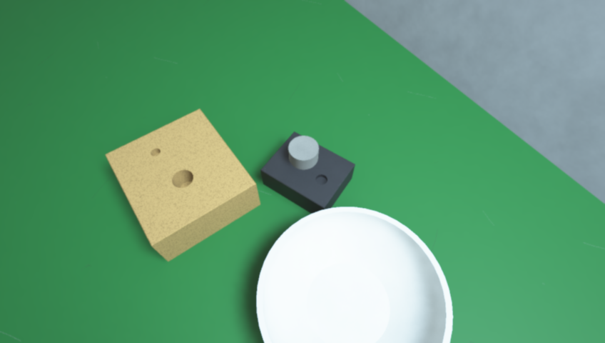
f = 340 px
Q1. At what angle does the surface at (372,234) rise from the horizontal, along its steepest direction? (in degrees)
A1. 47

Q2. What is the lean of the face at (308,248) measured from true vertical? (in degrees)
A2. 52

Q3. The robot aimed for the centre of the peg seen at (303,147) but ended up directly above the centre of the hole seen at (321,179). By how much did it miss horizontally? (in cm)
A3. 2.7

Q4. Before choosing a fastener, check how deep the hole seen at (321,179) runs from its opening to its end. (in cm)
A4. 0.4

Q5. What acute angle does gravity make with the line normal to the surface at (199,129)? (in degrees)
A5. 0

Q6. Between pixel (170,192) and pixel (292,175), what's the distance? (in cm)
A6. 9.8

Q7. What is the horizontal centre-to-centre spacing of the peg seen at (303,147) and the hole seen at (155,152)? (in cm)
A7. 12.5

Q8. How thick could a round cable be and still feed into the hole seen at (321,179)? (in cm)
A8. 1.0

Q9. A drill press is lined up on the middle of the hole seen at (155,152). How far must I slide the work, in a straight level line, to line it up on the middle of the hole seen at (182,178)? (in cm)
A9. 3.8

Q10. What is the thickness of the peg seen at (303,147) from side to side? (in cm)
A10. 2.6

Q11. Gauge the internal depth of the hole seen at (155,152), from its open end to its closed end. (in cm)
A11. 0.7

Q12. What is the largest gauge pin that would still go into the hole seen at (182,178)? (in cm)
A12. 1.7

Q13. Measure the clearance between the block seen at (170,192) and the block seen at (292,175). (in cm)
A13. 1.3

